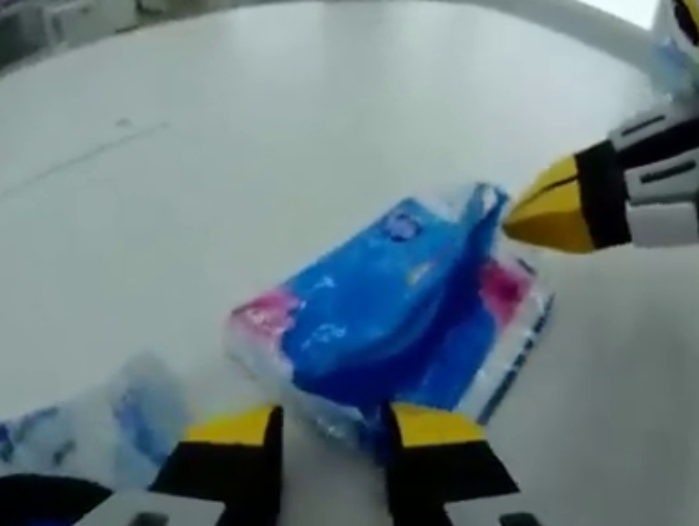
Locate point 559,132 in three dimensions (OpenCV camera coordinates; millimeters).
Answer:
(231, -138, 357)

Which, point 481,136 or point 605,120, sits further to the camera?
point 605,120

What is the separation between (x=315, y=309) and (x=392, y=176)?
139mm

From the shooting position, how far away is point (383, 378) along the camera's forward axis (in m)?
0.127

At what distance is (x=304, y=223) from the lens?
21.4 cm

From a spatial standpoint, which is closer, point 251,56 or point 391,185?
point 391,185

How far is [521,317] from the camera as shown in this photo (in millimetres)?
171

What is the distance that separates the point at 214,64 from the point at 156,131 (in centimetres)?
20.3

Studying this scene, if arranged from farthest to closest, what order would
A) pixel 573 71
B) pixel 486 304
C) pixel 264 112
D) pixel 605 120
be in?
pixel 573 71, pixel 605 120, pixel 264 112, pixel 486 304

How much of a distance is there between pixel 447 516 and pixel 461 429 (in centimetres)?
3.5

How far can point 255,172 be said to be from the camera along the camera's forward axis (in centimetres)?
24.7

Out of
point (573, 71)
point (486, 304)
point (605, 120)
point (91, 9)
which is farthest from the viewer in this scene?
point (91, 9)

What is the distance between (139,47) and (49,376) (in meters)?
0.624

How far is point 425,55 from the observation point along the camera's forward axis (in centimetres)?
51.9

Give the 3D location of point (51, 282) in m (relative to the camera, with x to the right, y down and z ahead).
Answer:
(-0.163, 0.013, 0.164)

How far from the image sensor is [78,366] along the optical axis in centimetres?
13.5

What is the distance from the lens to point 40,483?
3.38 inches

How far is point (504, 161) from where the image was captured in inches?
11.38

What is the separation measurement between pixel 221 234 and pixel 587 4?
219.7cm

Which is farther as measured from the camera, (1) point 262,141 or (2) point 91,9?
(2) point 91,9

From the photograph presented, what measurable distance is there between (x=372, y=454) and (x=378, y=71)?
0.426 meters

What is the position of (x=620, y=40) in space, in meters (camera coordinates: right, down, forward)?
(1.414, -1.099, 1.343)

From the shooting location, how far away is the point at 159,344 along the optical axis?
15.0 cm
